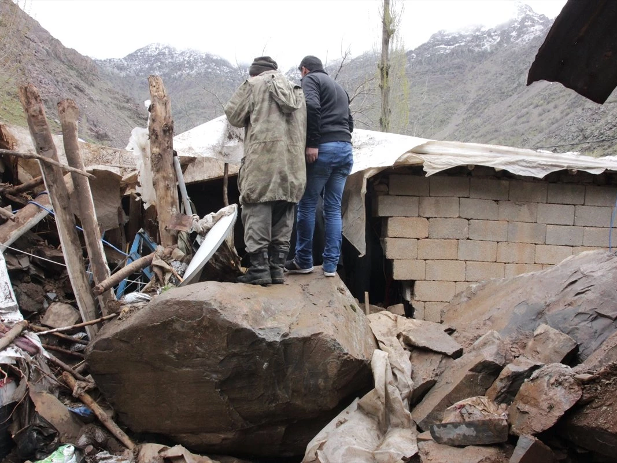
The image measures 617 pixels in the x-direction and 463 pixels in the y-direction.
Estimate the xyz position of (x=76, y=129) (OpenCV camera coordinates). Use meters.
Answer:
(-2.14, -0.94, 4.32)

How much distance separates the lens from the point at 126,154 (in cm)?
652

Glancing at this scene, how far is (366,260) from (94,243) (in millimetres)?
4035

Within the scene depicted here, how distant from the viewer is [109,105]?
35.5m

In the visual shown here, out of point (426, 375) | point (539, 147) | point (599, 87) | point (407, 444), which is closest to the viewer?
point (599, 87)

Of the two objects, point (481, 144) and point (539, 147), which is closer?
point (481, 144)

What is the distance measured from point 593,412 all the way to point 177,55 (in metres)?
69.1

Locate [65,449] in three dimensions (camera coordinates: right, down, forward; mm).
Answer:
(-1628, 1464, 3142)

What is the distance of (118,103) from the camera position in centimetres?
3731

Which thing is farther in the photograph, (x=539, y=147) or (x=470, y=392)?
(x=539, y=147)

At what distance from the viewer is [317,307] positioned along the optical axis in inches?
142

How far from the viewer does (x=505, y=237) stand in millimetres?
6703

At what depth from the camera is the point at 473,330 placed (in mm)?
4487

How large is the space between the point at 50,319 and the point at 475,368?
3619 mm

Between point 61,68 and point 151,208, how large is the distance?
34312 millimetres

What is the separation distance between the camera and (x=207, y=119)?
34919mm

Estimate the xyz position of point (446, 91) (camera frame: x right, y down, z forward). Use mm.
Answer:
(12174, -12302, 41489)

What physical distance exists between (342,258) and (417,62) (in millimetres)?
47381

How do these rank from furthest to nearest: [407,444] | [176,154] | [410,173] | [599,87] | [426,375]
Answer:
[410,173] > [176,154] > [426,375] > [407,444] > [599,87]

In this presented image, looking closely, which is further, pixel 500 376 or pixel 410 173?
pixel 410 173

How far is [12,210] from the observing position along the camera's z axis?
496cm

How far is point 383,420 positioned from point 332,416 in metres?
0.42

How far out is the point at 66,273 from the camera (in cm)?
476
